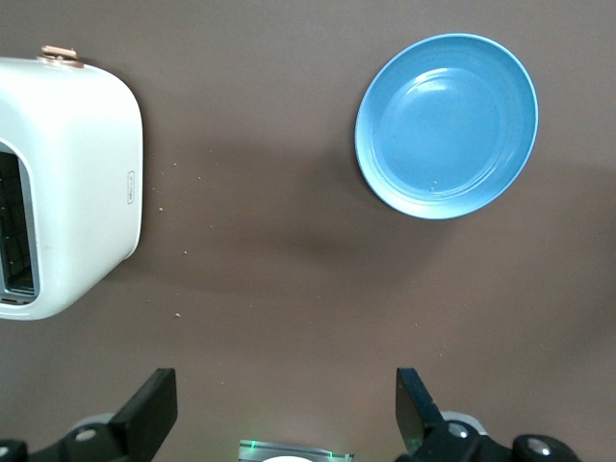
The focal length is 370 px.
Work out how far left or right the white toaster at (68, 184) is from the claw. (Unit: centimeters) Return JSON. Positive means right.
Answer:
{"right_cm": -19.2}
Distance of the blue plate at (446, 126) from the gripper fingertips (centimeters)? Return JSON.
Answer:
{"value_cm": 35.7}
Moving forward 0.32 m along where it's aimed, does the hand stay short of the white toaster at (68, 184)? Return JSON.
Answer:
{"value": false}
